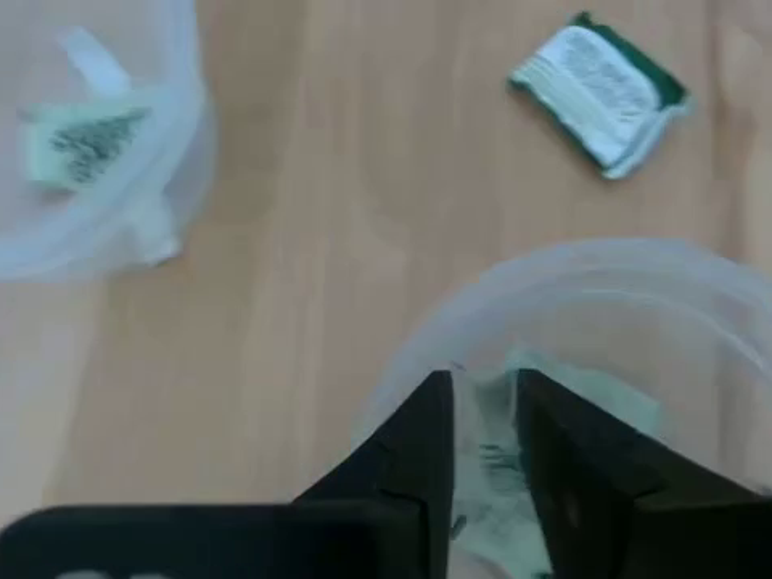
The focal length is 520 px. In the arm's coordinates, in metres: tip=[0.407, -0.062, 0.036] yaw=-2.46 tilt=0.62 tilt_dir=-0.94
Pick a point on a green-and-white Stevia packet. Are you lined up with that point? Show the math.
Green-and-white Stevia packet: at (486, 459)
Where the gripper would land if lowered vertically: (464, 401)
Offset right in the picture ≈ 0.006 m
Offset up in the picture ≈ -0.015 m
Picture right, in the arm's axes = (cos(yaw), sin(yaw)) = (cos(-2.46), sin(-2.46)) = (-0.777, -0.630)
Picture up, in the arm's axes = (-sin(yaw), cos(yaw)) = (0.630, -0.777)
Move = offset right × picture right + offset up × picture up = 0.006 × (-0.777, -0.630) + (-0.015) × (0.630, -0.777) = (-0.014, 0.008) m
Goal = tip + move = (0.407, -0.062) + (-0.014, 0.008) = (0.393, -0.054) m
Length of the move = √((-0.014)² + 0.008²) = 0.016 m
Lined up (within 0.02 m)? 0.016 < 0.02, so yes
